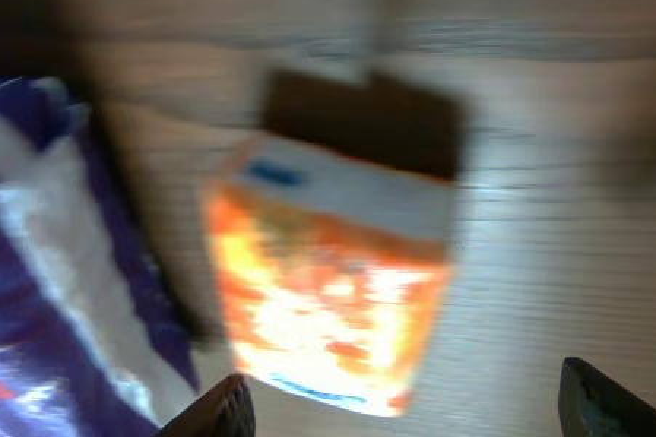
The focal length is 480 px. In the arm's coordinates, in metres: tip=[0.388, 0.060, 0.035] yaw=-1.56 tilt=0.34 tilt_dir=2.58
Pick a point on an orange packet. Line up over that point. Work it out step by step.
Orange packet: pixel (329, 224)
Where the gripper would land: (403, 345)
Error right in the image ≈ -0.016 m
Error up in the image ≈ 0.029 m
Image right, in the arm's axes = (cos(yaw), sin(yaw)) = (cos(-1.56), sin(-1.56)) = (0.011, -1.000)
Image up, in the arm's axes = (-sin(yaw), cos(yaw)) = (1.000, 0.011)
Move = error right * image right + error up * image up = -0.016 * (0.011, -1.000) + 0.029 * (1.000, 0.011) = (0.029, 0.016) m
Goal = tip + move = (0.388, 0.060) + (0.029, 0.016) = (0.417, 0.076) m
Length of the move = sqrt(0.029^2 + 0.016^2) = 0.033 m
Lined up before the move (within 0.02 m)? 0.033 >= 0.02, so no
